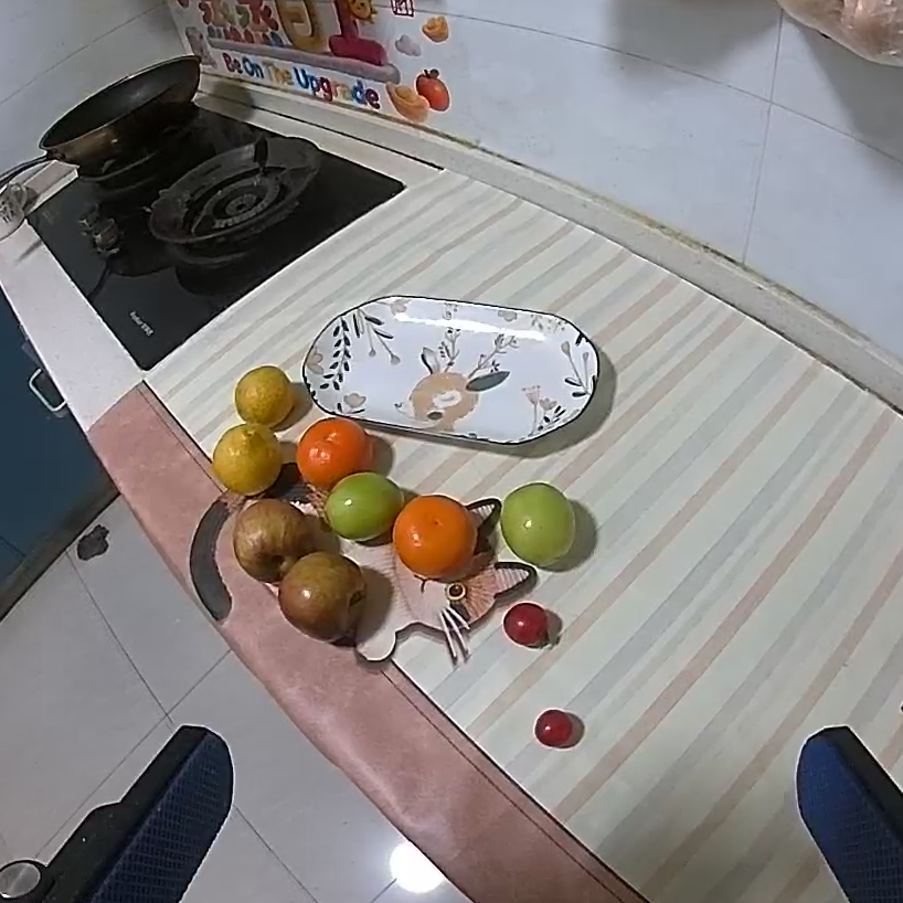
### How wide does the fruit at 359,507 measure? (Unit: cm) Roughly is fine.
Around 6 cm.

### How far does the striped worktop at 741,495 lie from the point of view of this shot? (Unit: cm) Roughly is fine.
Around 55 cm.

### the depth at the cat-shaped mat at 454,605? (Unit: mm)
Around 523 mm.

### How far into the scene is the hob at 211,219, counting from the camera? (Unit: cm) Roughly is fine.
Around 75 cm.

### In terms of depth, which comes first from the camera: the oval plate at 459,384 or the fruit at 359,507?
The fruit.

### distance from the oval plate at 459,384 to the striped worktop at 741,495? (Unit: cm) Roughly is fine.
Around 27 cm.

